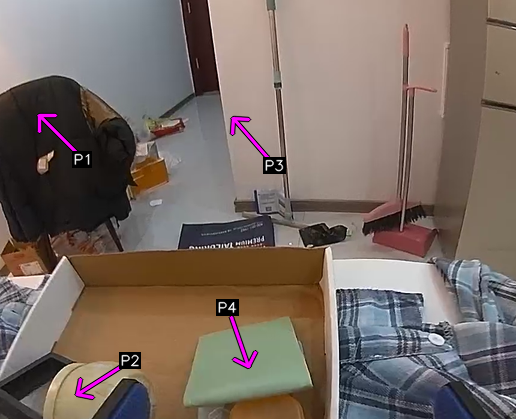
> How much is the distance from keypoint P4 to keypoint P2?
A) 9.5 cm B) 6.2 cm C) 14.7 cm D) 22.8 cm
A
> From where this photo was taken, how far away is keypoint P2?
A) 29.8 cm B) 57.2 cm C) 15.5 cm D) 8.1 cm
C
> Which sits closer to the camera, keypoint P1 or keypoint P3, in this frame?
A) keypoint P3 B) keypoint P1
B
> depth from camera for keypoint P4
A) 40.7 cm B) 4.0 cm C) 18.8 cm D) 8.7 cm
C
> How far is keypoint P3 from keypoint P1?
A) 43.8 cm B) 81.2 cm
B
